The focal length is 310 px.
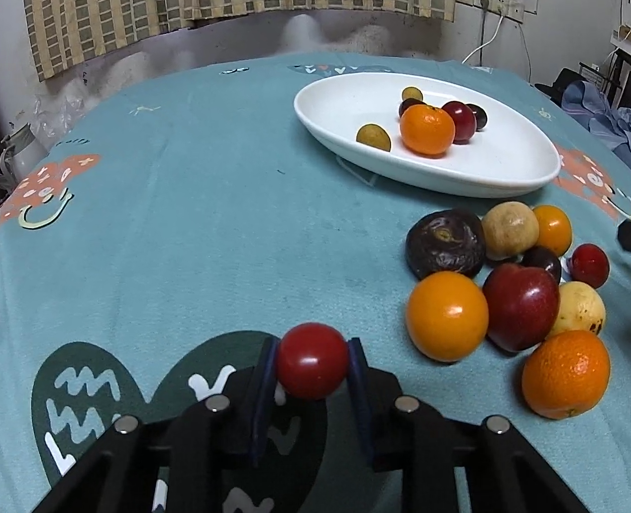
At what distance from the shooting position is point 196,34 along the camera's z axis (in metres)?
0.763

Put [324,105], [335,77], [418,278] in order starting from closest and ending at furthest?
[418,278]
[324,105]
[335,77]

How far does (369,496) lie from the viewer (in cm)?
8.5

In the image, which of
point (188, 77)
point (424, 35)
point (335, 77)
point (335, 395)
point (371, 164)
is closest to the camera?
point (335, 395)

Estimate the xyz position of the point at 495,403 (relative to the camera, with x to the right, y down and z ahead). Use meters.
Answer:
(0.081, 0.064, 0.107)

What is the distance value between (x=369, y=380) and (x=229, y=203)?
0.150 meters

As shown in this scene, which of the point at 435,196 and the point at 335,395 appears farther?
the point at 435,196

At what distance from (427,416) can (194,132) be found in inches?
12.16

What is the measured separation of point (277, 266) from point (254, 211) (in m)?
0.049

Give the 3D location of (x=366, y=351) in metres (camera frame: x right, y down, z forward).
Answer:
(0.022, 0.042, 0.128)

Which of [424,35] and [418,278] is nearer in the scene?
[418,278]

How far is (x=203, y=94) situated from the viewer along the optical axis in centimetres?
36.4

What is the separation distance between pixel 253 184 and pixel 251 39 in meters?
0.919

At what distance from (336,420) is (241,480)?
4.4cm

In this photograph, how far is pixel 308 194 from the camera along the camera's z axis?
203 mm

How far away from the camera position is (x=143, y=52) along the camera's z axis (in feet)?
2.480

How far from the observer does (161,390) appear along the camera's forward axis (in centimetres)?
11.2

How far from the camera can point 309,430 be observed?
10.3 centimetres

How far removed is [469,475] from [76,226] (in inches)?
10.72

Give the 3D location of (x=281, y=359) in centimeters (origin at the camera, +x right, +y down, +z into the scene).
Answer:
(-1.2, 3.7, 10.6)

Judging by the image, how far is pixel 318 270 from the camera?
0.521 feet

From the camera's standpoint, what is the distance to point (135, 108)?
0.360 meters
